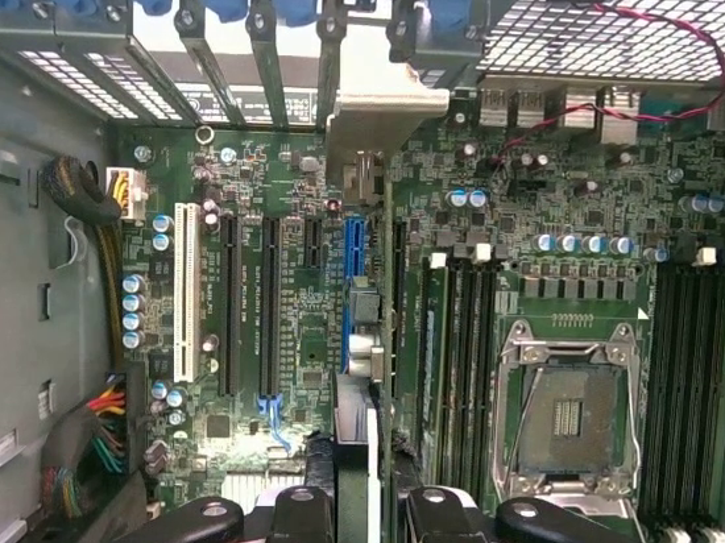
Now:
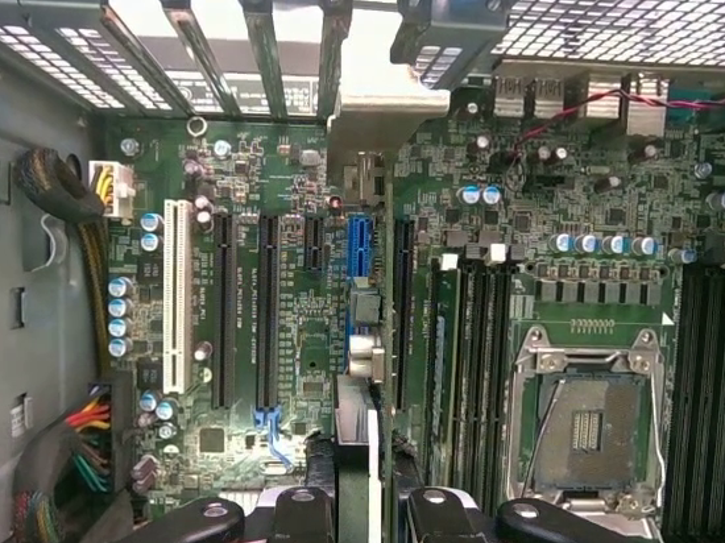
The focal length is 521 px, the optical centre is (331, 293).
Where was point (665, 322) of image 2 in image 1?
[640, 316]
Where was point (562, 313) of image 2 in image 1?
[544, 308]
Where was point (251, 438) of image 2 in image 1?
[254, 424]
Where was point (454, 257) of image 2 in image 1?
[442, 256]
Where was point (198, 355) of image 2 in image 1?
[206, 346]
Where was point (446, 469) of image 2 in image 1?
[435, 453]
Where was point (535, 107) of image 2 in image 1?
[518, 117]
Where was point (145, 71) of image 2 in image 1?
[160, 87]
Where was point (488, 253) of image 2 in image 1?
[474, 252]
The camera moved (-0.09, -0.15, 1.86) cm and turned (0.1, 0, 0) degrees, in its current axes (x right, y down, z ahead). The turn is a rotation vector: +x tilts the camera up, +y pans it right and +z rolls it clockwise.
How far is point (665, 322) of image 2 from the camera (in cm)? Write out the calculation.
In image 1: (640, 316)
Lens distortion: small
With the camera's turn undone = (640, 316) rotated by (-0.1, 0, 0) degrees = (640, 317)
Shift in x = 640 - 665 = -25 px
Pixels from centre = 640 - 331 = 309 px
Depth = (focal length * move right - pixels from centre * move ahead) / shift = (521 * (-0.09) - 309 * 1.86) / (-25) = (-46.89 - 574.74) / (-25) = -621.63 / (-25) = 24.9 cm
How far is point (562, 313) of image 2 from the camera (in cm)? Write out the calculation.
In image 1: (544, 308)
Lens distortion: small
With the camera's turn undone = (544, 308) rotated by (-0.1, 0, 0) degrees = (544, 309)
Shift in x = 544 - 562 = -18 px
Pixels from centre = 544 - 331 = 213 px
Depth = (focal length * move right - pixels from centre * move ahead) / shift = (521 * (-0.09) - 213 * 1.86) / (-18) = (-46.89 - 396.18) / (-18) = -443.07 / (-18) = 24.6 cm
